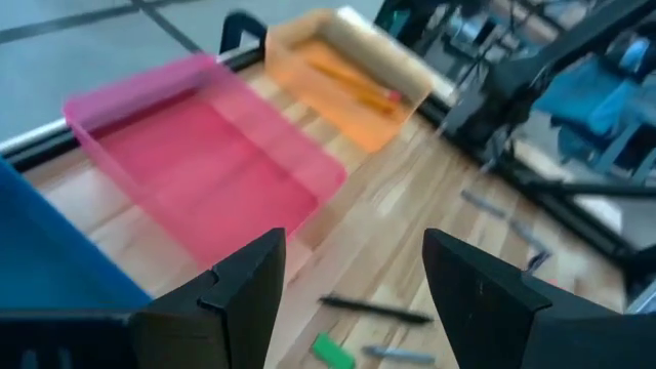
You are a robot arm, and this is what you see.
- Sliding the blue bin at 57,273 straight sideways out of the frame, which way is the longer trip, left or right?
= right
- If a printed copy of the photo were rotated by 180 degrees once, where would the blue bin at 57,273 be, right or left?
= right
